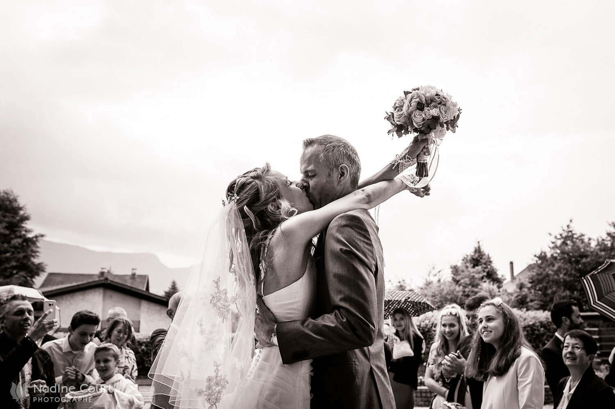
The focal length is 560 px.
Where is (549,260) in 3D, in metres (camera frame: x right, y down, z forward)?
(16.86, 3.90, 39.03)

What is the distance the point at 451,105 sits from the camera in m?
3.79

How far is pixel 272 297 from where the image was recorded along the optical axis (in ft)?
10.5

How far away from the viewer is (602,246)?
129 feet

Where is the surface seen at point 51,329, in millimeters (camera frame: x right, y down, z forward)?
(-2356, 1152, 5156)

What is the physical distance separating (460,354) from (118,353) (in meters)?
3.58

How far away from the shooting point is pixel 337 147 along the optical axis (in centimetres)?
349

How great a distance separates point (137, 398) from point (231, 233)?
10.7ft

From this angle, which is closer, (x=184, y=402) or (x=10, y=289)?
(x=184, y=402)

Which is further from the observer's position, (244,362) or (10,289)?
(10,289)

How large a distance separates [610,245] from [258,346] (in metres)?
42.2

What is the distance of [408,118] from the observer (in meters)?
3.83

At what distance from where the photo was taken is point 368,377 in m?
3.05

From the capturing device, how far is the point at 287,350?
2980 mm

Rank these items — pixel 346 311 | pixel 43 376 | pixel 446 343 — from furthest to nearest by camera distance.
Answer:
pixel 446 343, pixel 43 376, pixel 346 311

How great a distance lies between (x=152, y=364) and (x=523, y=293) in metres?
39.2

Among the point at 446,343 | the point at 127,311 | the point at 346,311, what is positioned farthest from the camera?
the point at 127,311

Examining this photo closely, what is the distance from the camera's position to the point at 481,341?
5238 millimetres

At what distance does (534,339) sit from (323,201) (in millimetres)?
19718

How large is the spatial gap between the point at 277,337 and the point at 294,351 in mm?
129

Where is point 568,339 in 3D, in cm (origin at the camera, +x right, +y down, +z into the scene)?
(263, 136, 564)

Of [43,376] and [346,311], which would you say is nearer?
[346,311]

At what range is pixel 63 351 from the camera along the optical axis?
6.40 meters
